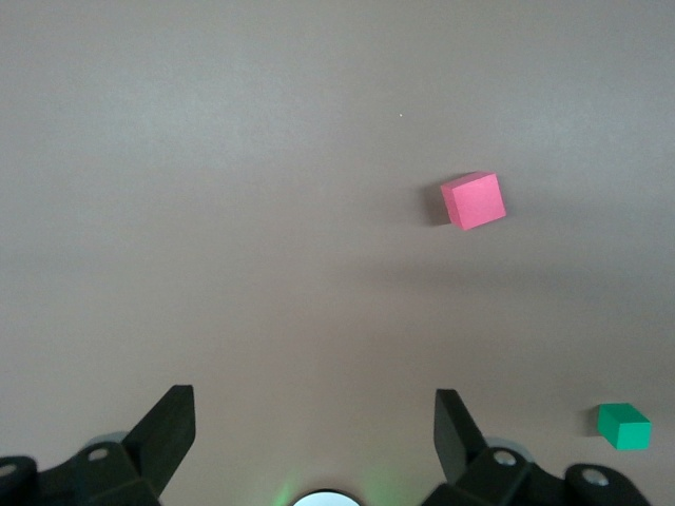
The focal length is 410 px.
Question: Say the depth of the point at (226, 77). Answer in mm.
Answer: 552

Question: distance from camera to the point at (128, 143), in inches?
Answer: 23

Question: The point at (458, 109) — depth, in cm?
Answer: 56

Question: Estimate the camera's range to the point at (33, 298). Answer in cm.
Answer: 63

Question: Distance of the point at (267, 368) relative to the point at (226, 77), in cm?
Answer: 44

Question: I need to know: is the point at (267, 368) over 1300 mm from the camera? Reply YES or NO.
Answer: NO

